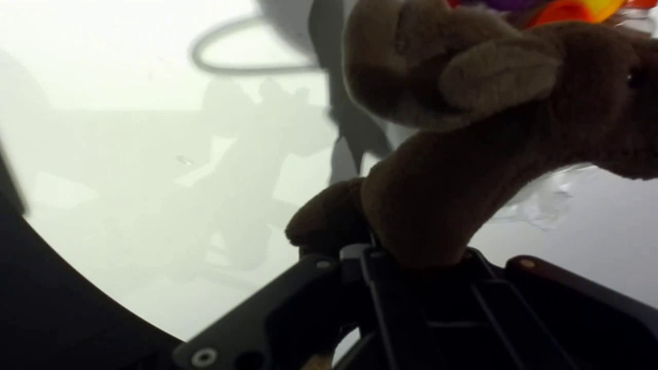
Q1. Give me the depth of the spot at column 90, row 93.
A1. approx. 31.2 cm

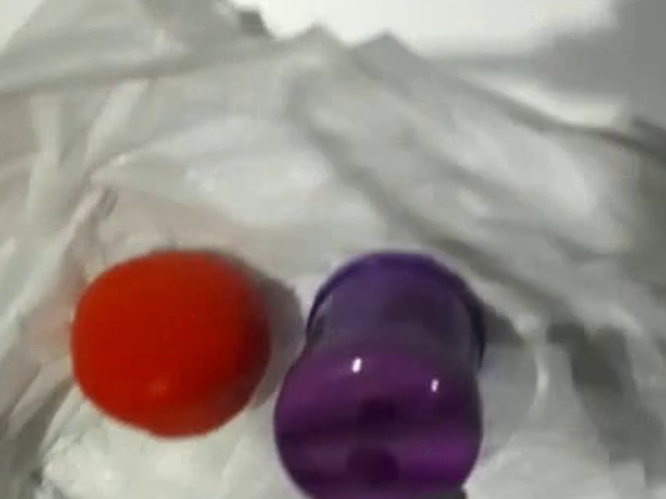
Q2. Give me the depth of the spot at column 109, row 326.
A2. approx. 27.3 cm

